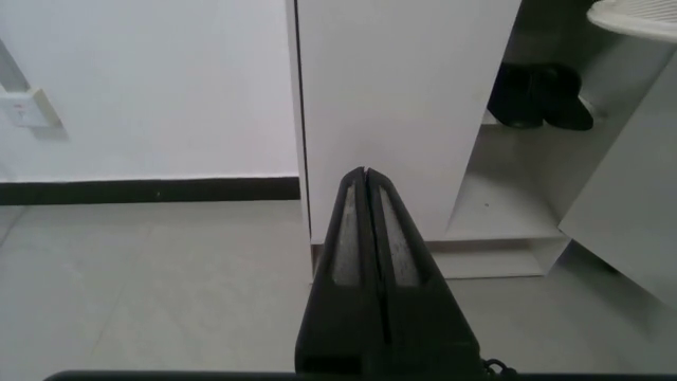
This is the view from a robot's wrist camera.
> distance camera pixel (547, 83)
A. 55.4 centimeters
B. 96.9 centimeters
A.
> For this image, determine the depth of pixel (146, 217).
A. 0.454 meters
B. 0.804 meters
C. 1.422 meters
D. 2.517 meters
B.
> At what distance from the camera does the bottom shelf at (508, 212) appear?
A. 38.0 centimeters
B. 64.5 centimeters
B.
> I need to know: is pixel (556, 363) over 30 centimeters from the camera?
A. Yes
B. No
A.
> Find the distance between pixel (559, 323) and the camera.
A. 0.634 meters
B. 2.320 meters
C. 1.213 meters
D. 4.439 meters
A.
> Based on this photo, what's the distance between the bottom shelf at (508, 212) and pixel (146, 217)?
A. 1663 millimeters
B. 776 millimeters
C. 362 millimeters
B.
